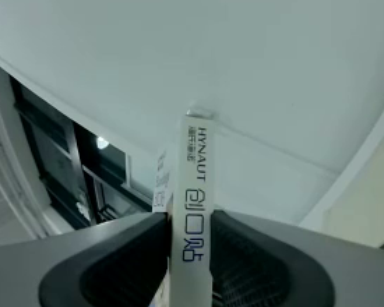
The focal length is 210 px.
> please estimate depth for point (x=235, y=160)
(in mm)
approx. 782 millimetres
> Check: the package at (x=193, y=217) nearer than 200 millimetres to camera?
yes
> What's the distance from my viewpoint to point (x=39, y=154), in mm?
approx. 3553 millimetres
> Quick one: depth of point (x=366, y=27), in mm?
approx. 361 millimetres
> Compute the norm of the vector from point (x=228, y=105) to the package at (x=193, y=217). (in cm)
approx. 60.7 centimetres
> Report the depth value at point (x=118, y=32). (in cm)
approx. 73.1 centimetres
